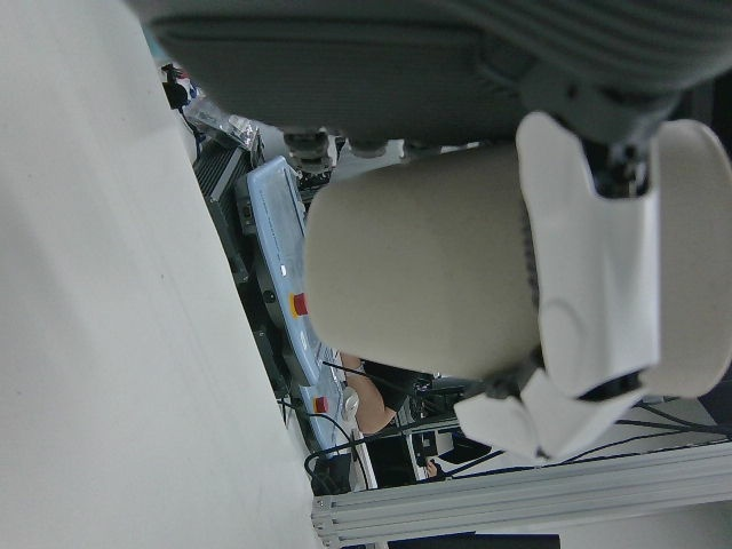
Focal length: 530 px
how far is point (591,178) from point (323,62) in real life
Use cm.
I get 4.4 centimeters.
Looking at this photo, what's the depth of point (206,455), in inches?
Somewhere near 16.9 inches.
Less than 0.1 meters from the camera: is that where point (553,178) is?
yes
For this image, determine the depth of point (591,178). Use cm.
7.6 centimeters or so.
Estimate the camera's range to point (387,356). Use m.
I'd say 0.126 meters.
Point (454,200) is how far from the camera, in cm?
11.3 centimeters.
